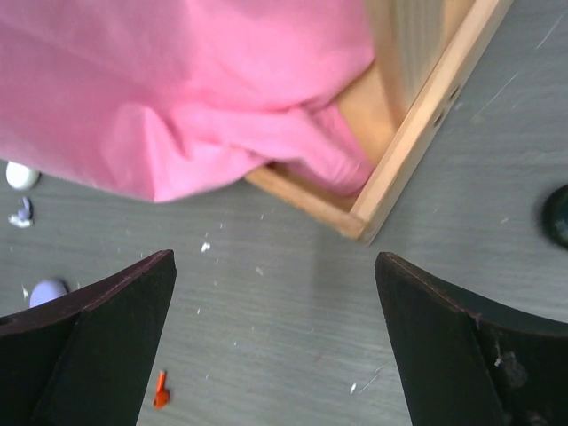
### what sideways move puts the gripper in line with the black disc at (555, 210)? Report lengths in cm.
right 18.7

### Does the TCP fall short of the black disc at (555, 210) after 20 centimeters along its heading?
nope

